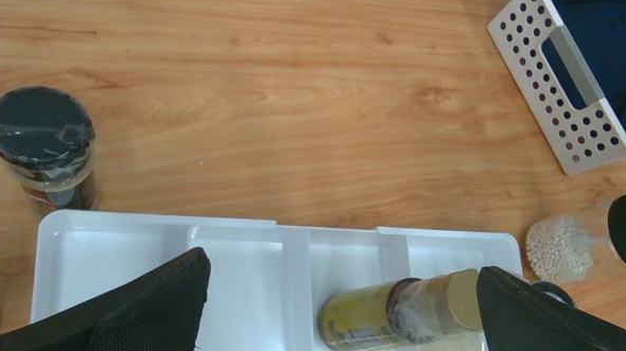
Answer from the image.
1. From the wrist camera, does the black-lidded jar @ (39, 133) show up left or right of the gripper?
left
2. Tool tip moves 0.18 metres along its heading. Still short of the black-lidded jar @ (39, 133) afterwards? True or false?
false
